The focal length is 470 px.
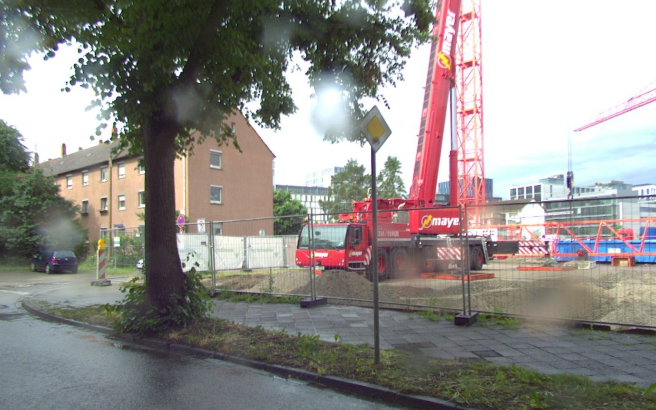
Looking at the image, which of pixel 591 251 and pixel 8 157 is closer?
pixel 591 251

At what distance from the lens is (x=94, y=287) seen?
15.9 m

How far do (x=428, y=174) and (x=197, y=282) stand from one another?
2125 centimetres

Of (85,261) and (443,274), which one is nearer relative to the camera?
(443,274)

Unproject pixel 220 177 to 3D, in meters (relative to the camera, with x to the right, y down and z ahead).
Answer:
(-8.63, -2.18, 37.58)

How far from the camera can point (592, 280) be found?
21653 mm

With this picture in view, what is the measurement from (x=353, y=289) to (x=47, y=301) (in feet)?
28.1

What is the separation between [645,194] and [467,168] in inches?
1645

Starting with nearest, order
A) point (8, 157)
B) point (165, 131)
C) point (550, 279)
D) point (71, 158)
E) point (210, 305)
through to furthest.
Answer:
1. point (165, 131)
2. point (210, 305)
3. point (550, 279)
4. point (8, 157)
5. point (71, 158)

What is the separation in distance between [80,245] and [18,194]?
5.28 m

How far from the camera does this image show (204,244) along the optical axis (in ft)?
41.6

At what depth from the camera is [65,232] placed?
1276 inches

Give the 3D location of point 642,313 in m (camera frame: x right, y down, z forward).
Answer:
(10.94, 3.72, 17.32)

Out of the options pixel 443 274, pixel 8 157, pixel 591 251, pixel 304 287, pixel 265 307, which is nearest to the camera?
pixel 265 307

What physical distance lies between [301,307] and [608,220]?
2973 cm

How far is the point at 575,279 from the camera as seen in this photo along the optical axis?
69.5 feet

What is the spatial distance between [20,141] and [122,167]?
31.5ft

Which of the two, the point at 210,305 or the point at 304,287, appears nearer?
the point at 210,305

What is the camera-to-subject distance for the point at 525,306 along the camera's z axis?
17733 mm

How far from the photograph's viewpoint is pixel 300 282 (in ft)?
59.6

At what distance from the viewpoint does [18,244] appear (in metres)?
29.9

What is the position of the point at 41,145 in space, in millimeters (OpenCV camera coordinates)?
(-20503, -4131, 32702)

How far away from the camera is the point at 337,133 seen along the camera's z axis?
37.4 feet
